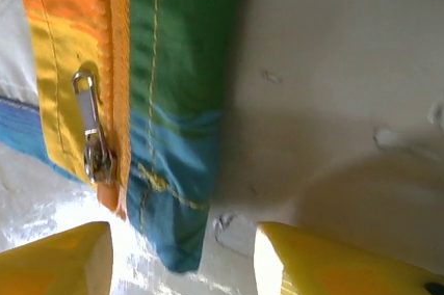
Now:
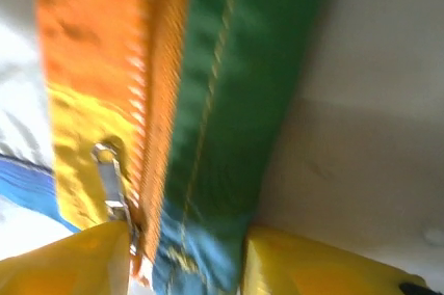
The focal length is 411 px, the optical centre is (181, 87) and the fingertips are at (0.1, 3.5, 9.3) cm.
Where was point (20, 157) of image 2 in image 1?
[10, 96]
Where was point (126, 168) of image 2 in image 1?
[99, 91]
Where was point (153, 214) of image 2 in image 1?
[123, 134]
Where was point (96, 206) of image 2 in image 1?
[76, 140]
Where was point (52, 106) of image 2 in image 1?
[32, 36]
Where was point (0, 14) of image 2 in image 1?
out of view
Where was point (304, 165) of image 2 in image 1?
[256, 71]
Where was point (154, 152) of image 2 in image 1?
[118, 60]
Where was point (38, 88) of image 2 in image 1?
[19, 17]
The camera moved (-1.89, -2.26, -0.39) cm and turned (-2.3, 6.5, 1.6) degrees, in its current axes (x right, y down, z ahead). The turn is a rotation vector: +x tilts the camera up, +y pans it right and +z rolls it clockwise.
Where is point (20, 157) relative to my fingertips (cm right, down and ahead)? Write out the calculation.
Same point in image 1: (10, 96)
Lens distortion: small
Without the rotation = (10, 96) rotated by (2.3, -6.5, -1.6) degrees = (-47, 85)
Shift in y = 85 - 157 = -72 px
Pixels from centre = 85 - 87 = -2 px
Depth = (focal length * move down - pixels from centre * move ahead) / shift = (411 * (-2.26) - (-2) * (-0.39)) / (-72) = (-928.86 - 0.78) / (-72) = -929.64 / (-72) = 12.9 cm
Right of the camera = (x - centre x) * depth / focal length = (20 - 181) * 12.9 / 411 = -5.1 cm
Down from the camera = (y - centre y) * depth / focal length = (157 - 87) * 12.9 / 411 = 2.2 cm
From the fingertips = (right, down, depth) - fingertips = (-5.1, 2.2, 12.9) - (0.1, 3.5, 9.3) = (-5.2, -1.3, 3.6) cm
Between the fingers? no
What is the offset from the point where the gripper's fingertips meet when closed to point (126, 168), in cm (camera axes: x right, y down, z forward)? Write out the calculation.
Same point in image 1: (99, 91)
Lens distortion: small
Without the rotation = (99, 91) rotated by (2.3, -6.5, -1.6) degrees = (49, 77)
Shift in y = 77 - 168 = -91 px
Pixels from centre = 77 - 87 = -10 px
Depth = (focal length * move down - pixels from centre * move ahead) / shift = (411 * (-2.26) - (-10) * (-0.39)) / (-91) = (-928.86 - 3.9) / (-91) = -932.76 / (-91) = 10.3 cm
Right of the camera = (x - centre x) * depth / focal length = (126 - 181) * 10.3 / 411 = -1.4 cm
Down from the camera = (y - centre y) * depth / focal length = (168 - 87) * 10.3 / 411 = 2.0 cm
From the fingertips = (right, down, depth) - fingertips = (-1.4, 2.0, 10.3) - (0.1, 3.5, 9.3) = (-1.5, -1.5, 1.0) cm
Between the fingers? no
